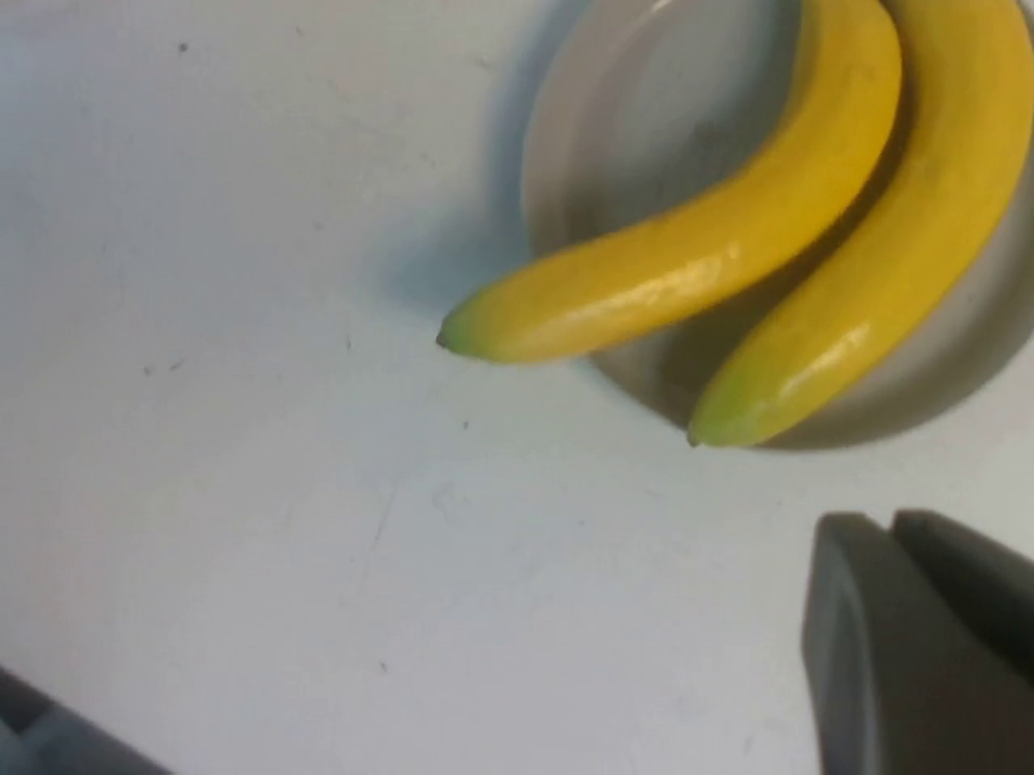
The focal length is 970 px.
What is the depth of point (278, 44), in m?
0.376
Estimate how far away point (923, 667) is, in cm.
8.1
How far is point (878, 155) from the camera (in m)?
0.305
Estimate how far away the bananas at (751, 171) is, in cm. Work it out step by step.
True size ≈ 14.8 cm
Endpoints: (538, 360), (898, 43)
Size in the image = √((898 − 538)² + (360 − 43)²) = 480 px
Distance = focal length × true size ÷ size in the image = 970 × 14.8 ÷ 480 = 29.9 cm
